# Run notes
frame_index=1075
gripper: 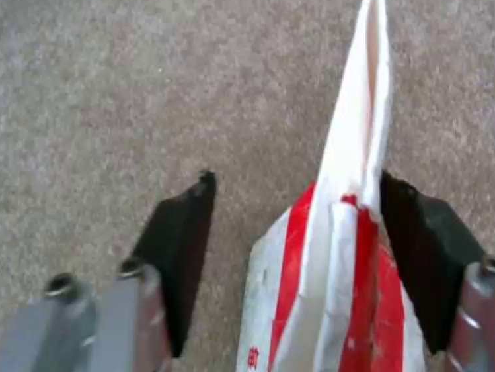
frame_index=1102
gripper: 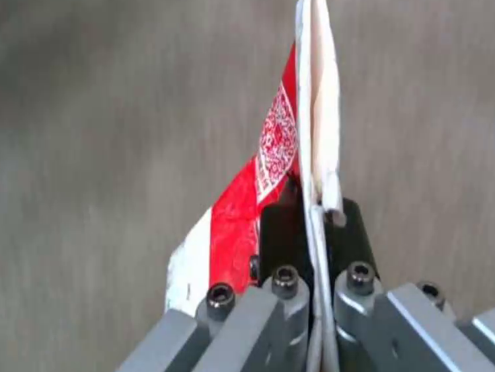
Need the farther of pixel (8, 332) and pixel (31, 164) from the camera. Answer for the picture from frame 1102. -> pixel (31, 164)
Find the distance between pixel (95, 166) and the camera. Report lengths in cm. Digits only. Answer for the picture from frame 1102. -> 30.1
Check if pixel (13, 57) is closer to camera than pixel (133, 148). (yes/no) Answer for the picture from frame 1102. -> No.
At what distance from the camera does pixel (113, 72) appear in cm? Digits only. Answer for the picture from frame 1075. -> 19.8
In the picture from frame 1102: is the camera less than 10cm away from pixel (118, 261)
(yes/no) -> No.
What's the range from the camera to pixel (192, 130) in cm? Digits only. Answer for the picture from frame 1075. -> 17.8
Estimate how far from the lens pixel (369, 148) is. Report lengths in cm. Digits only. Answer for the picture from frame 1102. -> 27.7
